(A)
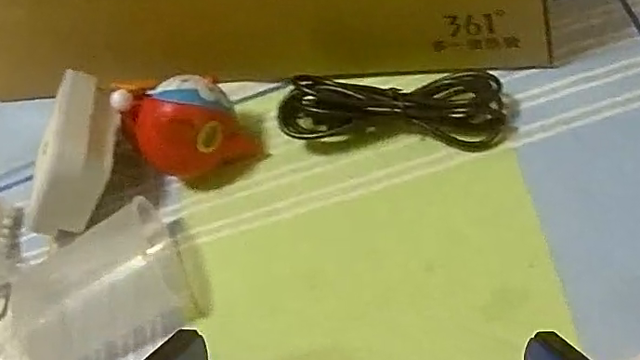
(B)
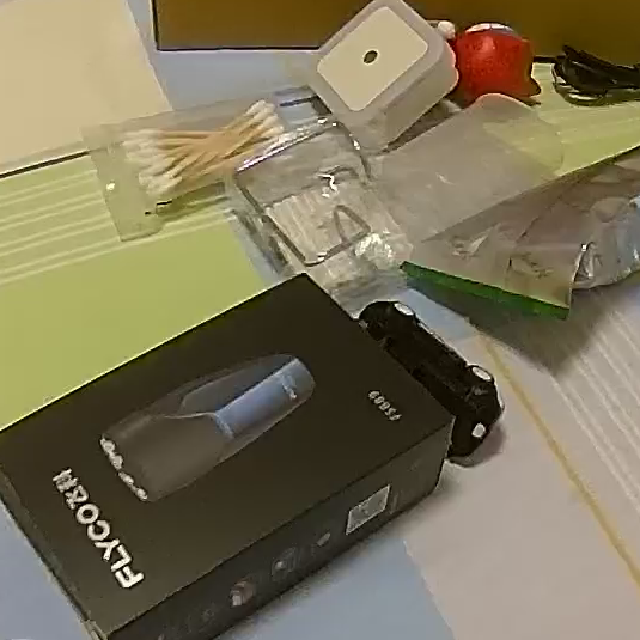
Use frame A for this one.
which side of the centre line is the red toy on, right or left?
left
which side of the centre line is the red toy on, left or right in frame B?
right
